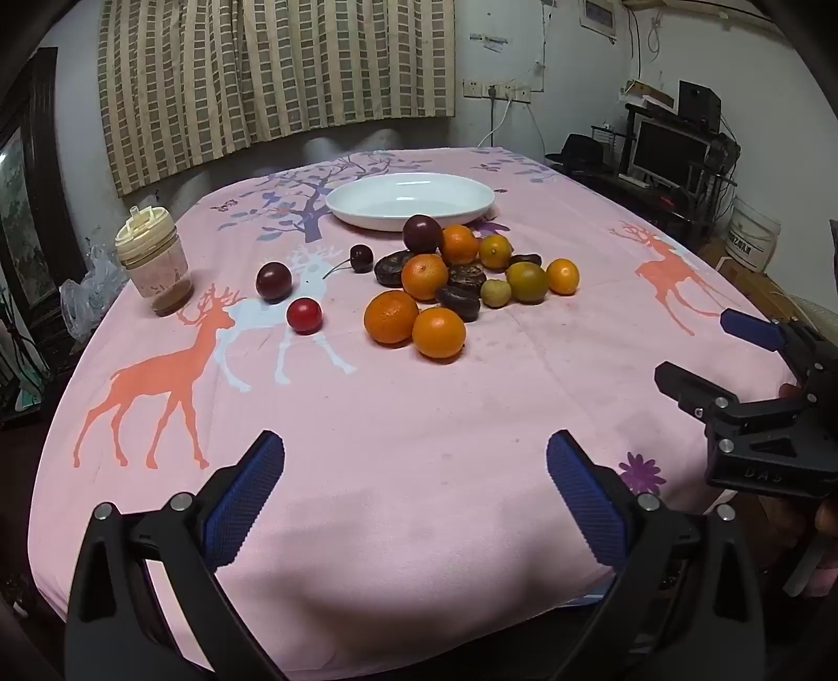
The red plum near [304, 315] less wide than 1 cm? no
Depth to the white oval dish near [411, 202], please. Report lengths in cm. 48.7
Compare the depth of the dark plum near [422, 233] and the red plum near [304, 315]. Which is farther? dark plum
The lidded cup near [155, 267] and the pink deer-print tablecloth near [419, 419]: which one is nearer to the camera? pink deer-print tablecloth
